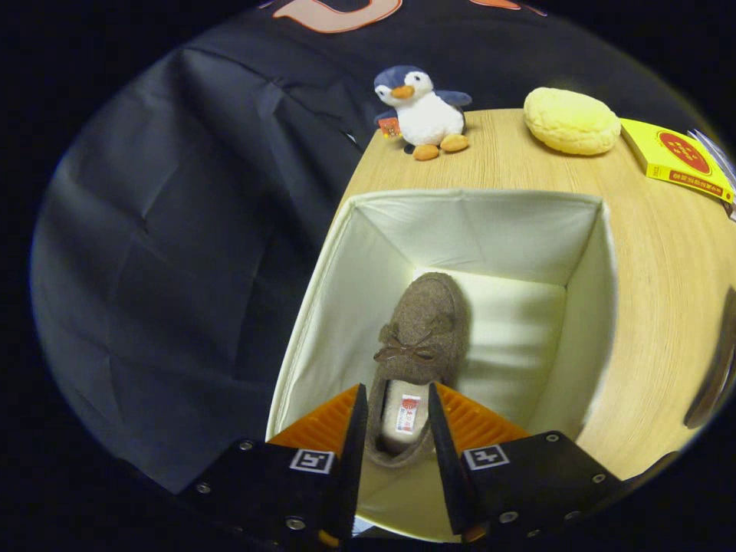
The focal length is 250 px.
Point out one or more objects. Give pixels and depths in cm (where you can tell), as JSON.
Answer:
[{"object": "yellow book", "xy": [675, 159]}, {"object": "cream fabric storage box", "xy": [326, 307], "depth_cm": 19.2}, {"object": "plush penguin", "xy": [422, 111], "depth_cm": 34.8}, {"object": "wooden table", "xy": [664, 253]}, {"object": "round yellow cushion", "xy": [572, 120]}, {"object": "brown felt shoe", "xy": [426, 322], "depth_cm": 23.3}]

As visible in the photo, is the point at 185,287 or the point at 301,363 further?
the point at 185,287

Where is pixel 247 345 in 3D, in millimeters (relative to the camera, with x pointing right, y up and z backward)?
(-365, -229, -665)

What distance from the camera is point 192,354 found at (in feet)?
1.727

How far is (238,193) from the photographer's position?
67.4cm

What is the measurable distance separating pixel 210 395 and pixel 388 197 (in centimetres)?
72.8

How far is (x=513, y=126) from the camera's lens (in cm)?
35.5

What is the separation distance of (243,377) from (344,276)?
64.3 cm

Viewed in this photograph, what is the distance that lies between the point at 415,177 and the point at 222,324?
0.645 metres

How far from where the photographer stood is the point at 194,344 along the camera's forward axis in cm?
53.8

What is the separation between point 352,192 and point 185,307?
1.768ft

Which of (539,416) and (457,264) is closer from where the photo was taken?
(539,416)

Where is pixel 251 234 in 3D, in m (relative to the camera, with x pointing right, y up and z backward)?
(-0.367, 0.148, -0.721)

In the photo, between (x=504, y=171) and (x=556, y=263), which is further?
(x=504, y=171)

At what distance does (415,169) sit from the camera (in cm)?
44.1

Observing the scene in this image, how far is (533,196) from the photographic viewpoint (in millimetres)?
119

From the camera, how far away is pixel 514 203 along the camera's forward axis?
0.438ft

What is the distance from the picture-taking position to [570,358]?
139 millimetres
